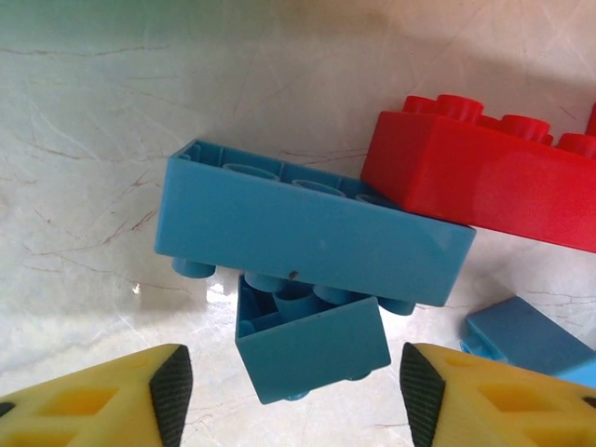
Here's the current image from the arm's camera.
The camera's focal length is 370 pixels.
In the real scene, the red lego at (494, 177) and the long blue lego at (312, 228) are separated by 0.038 meters, point to point.
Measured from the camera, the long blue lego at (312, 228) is 0.071 meters away.
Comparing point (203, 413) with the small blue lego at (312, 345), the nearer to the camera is the small blue lego at (312, 345).
